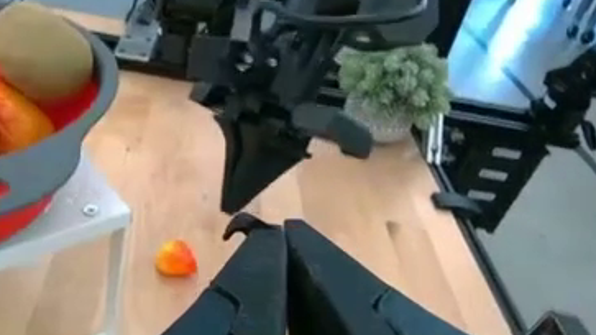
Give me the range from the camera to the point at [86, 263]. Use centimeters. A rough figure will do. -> 44 centimeters.
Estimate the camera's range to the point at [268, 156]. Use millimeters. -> 414 millimeters.
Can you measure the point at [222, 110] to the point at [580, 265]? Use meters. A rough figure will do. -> 2.05 meters.
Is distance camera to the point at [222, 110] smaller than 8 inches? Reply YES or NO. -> NO.
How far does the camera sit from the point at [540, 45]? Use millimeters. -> 4097 millimeters.
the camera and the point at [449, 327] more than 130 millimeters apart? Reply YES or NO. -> NO.
